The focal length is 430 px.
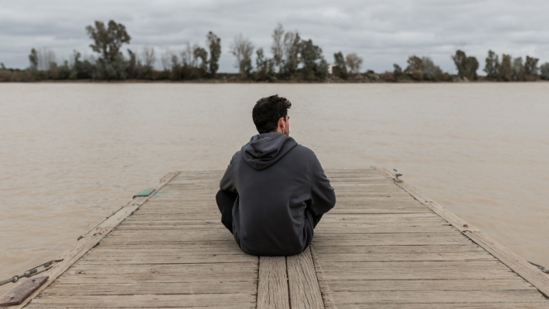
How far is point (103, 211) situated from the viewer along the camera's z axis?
7398mm

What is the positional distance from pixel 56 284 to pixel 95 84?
6617 cm

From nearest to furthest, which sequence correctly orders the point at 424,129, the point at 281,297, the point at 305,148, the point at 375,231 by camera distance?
1. the point at 281,297
2. the point at 305,148
3. the point at 375,231
4. the point at 424,129

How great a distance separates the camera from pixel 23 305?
8.28ft

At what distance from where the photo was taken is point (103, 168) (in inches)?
422

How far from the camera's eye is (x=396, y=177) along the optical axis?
6145 mm

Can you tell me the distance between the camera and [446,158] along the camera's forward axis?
11984mm

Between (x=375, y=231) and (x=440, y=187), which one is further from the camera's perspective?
(x=440, y=187)

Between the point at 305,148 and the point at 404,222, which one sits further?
the point at 404,222

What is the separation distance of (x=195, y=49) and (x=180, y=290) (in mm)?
71933

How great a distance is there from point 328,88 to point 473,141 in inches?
1610

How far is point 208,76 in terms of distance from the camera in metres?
72.2

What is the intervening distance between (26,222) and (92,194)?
5.38 feet

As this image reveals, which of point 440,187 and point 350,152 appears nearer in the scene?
point 440,187

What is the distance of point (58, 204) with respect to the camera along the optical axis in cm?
773

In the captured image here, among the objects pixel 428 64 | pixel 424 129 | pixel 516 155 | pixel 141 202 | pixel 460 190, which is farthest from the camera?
pixel 428 64

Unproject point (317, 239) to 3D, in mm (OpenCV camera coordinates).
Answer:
(366, 728, 3668)

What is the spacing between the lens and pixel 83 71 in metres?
67.2

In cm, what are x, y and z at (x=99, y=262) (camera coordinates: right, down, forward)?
(-129, 80, 319)

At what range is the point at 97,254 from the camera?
337 centimetres

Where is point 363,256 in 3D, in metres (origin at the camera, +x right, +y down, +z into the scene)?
(0.67, 0.77, 3.26)

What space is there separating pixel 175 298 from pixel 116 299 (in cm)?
36

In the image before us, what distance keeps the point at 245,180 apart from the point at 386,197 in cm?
270
